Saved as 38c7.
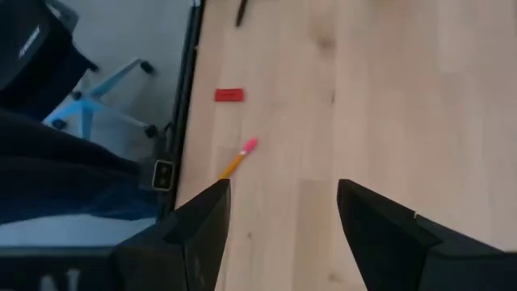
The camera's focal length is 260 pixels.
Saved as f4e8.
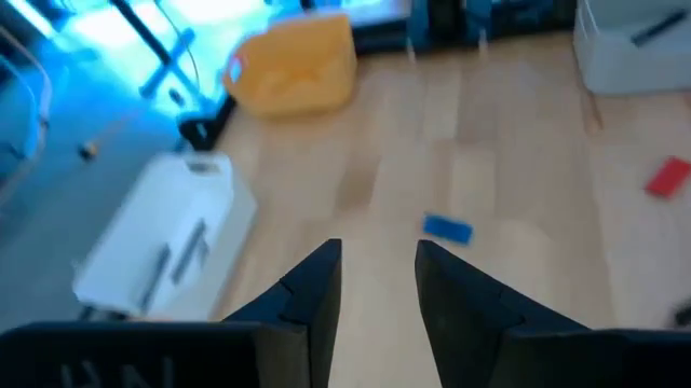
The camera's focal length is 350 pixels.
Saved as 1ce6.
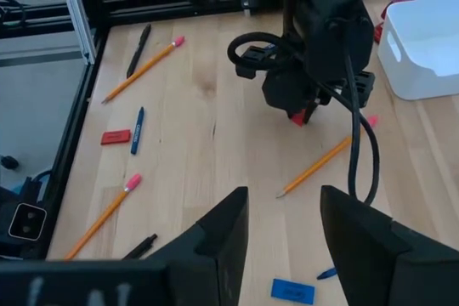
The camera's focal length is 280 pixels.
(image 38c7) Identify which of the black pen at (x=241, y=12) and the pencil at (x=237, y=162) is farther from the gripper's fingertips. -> black pen
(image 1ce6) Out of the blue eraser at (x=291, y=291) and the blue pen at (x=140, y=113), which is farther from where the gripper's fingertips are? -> blue pen
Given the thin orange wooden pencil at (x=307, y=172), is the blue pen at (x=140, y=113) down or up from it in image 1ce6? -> up
